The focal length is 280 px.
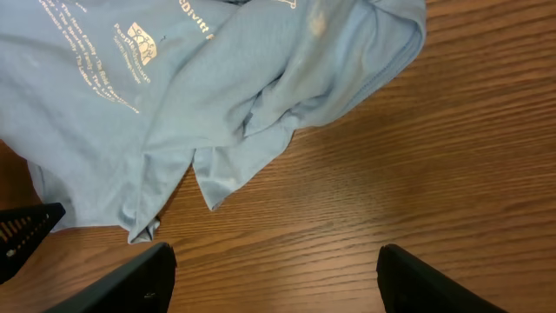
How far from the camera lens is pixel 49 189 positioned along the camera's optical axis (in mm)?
335

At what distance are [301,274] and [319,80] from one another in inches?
7.53

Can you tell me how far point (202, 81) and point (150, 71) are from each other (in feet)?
0.189

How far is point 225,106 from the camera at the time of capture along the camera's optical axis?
0.250m

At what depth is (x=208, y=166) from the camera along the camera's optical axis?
0.276 metres

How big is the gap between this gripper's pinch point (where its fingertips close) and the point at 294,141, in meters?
0.164

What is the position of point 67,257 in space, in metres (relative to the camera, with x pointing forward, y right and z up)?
(0.361, -0.270, -0.133)

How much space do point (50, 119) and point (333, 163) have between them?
30.7 cm

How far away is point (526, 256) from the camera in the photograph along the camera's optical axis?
232 millimetres

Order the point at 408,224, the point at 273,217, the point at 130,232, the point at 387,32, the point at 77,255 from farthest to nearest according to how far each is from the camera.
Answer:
the point at 77,255 > the point at 130,232 > the point at 273,217 > the point at 408,224 > the point at 387,32

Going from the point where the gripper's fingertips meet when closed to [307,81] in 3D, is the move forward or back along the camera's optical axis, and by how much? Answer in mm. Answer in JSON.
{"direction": "forward", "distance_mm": 120}

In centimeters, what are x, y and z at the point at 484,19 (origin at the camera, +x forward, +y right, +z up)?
(19.5, 14.6, 9.5)

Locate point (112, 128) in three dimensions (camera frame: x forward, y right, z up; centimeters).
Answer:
(29.0, -16.9, 2.8)

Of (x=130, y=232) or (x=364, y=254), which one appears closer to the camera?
(x=364, y=254)

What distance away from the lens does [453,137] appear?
0.221 meters

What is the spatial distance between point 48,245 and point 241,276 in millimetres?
267

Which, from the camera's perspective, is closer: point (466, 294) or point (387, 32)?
point (466, 294)

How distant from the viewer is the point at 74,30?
27.1 centimetres

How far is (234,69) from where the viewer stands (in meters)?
0.238

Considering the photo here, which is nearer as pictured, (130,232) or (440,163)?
(440,163)

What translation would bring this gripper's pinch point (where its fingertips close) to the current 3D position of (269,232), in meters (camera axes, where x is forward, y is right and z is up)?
(0.187, -0.006, -0.042)

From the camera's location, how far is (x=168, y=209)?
303 mm

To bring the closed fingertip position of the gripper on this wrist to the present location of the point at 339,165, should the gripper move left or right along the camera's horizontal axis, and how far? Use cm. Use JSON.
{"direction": "right", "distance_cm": 5.6}

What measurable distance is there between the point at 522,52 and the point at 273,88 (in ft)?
0.583

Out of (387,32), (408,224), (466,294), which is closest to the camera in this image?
(466,294)

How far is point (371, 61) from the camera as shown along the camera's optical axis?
21.9 cm

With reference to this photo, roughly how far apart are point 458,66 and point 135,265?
23.8 cm
